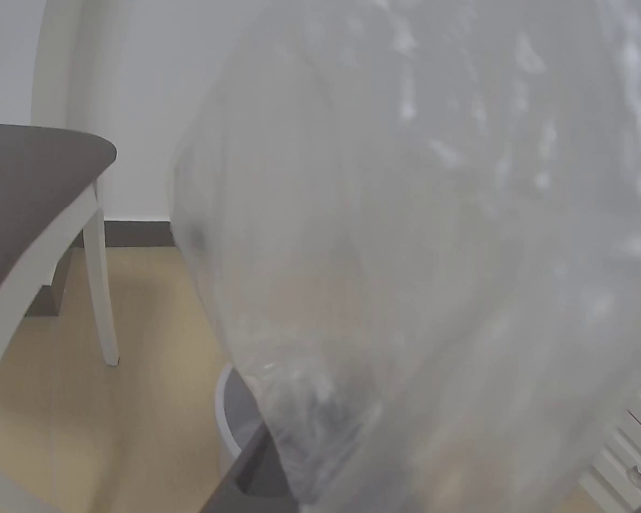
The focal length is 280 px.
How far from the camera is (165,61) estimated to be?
550 mm

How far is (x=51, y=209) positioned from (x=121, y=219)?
2.292ft

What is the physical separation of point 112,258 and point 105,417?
49.6cm

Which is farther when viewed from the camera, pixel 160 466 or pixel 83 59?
pixel 83 59

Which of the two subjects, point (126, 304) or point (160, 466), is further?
point (126, 304)

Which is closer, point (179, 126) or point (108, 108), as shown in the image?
point (108, 108)

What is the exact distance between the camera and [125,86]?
0.533 meters

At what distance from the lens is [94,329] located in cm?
51.6

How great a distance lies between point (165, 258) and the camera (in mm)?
811

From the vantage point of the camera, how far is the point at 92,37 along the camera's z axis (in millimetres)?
418

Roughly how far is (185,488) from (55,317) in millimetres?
476

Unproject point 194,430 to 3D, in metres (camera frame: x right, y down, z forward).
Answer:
(-0.227, 0.323, 0.444)

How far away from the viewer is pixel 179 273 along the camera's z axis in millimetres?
778

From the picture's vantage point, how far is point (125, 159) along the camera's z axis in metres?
0.638

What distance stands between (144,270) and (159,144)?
0.362 meters

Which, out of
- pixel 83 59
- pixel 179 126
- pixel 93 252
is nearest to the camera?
pixel 93 252

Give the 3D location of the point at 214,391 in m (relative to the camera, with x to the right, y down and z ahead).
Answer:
(-0.215, 0.279, 0.526)

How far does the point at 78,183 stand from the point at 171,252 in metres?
0.705

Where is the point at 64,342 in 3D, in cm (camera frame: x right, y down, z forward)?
(-54.6, 19.2, 45.4)

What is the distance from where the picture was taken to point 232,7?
1.793ft

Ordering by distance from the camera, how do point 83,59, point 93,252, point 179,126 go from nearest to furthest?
point 93,252
point 83,59
point 179,126

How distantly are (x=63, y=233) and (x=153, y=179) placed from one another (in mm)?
570

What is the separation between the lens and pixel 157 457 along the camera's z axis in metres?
0.373
